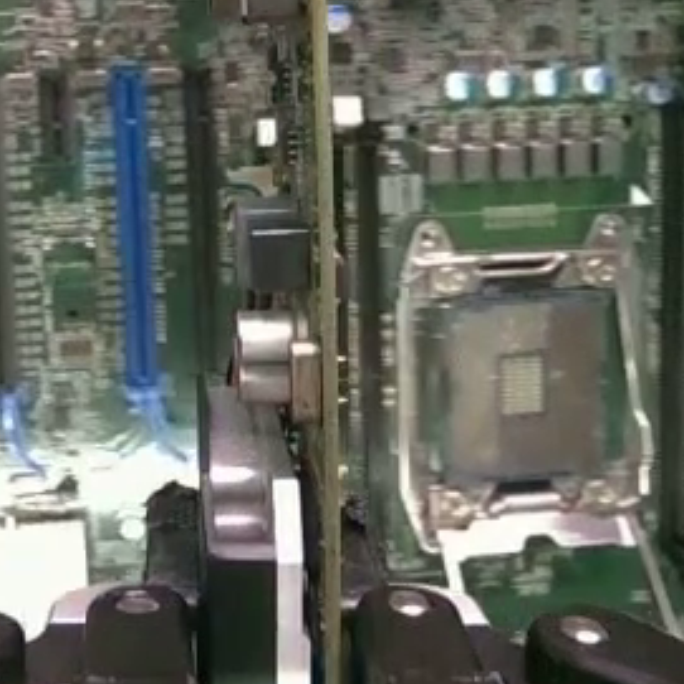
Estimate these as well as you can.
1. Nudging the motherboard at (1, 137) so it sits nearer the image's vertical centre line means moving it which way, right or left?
Right
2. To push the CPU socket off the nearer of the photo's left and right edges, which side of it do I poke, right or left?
Left
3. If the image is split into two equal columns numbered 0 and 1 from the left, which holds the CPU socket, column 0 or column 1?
Column 1
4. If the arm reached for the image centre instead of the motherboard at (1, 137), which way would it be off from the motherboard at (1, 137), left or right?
Right
